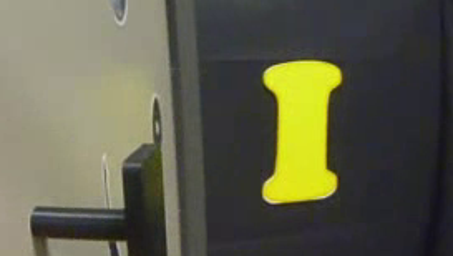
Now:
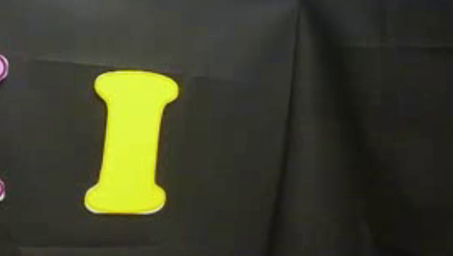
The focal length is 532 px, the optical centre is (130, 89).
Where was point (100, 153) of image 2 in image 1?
[274, 145]
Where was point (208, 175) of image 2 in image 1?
[375, 156]
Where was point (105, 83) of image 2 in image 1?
[273, 77]
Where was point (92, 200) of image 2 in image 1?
[270, 191]
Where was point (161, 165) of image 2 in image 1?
[332, 150]
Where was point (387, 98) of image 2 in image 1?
out of view
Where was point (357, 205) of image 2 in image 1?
out of view
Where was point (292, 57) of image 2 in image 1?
[441, 32]
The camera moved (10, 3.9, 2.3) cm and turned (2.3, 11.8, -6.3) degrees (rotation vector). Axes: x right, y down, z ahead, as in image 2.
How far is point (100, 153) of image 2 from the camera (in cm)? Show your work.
In image 1: (274, 145)
Lens distortion: too large to triangulate
Estimated depth ~ 89.7 cm
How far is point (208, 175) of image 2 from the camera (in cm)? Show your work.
In image 1: (375, 156)
Lens distortion: too large to triangulate
Estimated depth ~ 95.4 cm
